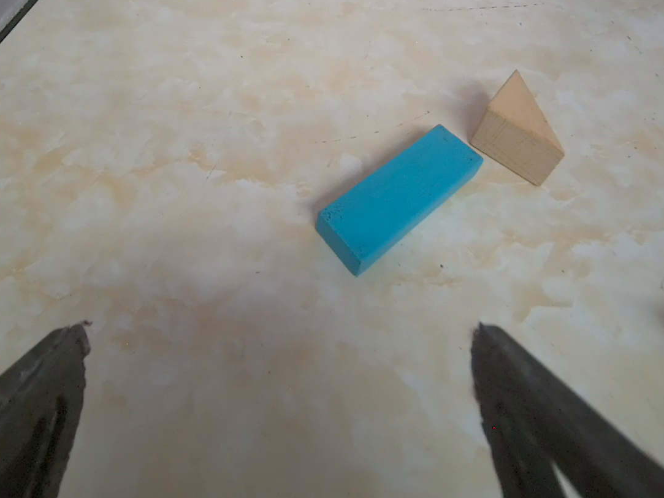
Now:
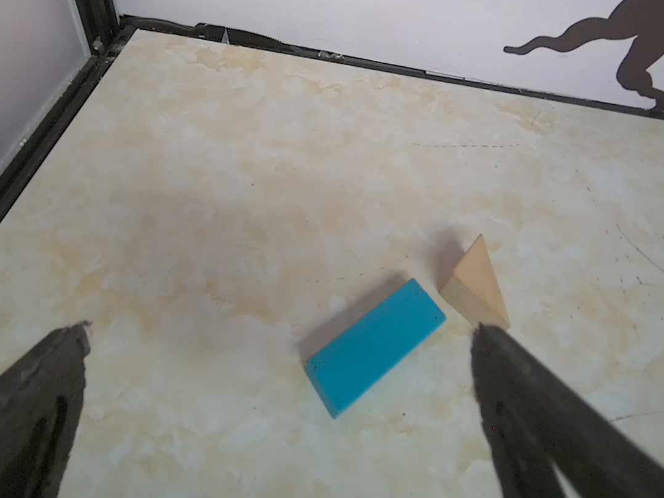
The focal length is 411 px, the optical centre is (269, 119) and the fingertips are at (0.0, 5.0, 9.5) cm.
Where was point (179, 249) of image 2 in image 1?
[157, 122]
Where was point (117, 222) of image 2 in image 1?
[82, 101]
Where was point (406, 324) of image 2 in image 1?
[434, 171]
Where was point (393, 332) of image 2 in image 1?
[420, 177]
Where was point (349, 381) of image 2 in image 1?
[371, 230]
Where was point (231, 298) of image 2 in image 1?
[222, 165]
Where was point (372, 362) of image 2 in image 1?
[398, 209]
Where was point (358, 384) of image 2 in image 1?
[383, 238]
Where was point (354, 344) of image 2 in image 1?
[374, 192]
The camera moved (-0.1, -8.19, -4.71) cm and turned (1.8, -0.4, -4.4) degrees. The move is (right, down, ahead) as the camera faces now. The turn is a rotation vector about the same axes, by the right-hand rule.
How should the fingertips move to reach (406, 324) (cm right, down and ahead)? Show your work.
Same point in image 1: (434, 171)
Lens distortion: small, but non-square pixels can throw off triangulation
Depth by eye ~ 25.4 cm
Right of the camera ~ 8.5 cm
Down from the camera ~ 11.8 cm
From the fingertips = (right, down, depth) - fingertips = (8.5, 11.8, 25.4) - (0.0, 5.0, 9.5) = (8.5, 6.8, 15.9) cm
Between the fingers? no
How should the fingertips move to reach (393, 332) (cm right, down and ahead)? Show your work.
Same point in image 1: (420, 177)
Lens distortion: small, but non-square pixels can throw off triangulation
Depth by eye ~ 25.0 cm
Right of the camera ~ 7.5 cm
Down from the camera ~ 12.1 cm
From the fingertips = (right, down, depth) - fingertips = (7.5, 12.1, 25.0) - (0.0, 5.0, 9.5) = (7.5, 7.1, 15.5) cm
Between the fingers? no
